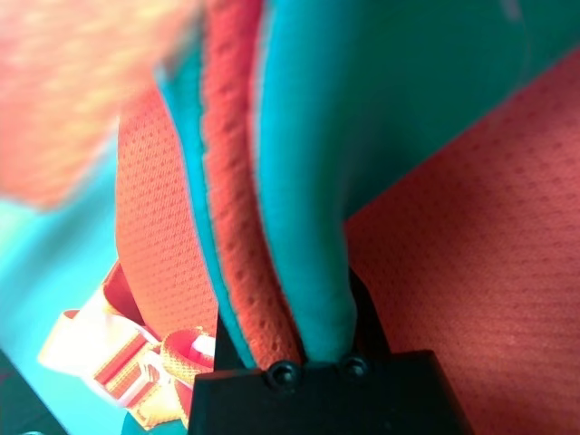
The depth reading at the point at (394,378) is 6.8 cm.
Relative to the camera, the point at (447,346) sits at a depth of 11.3 cm.
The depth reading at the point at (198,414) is 6.5 cm.
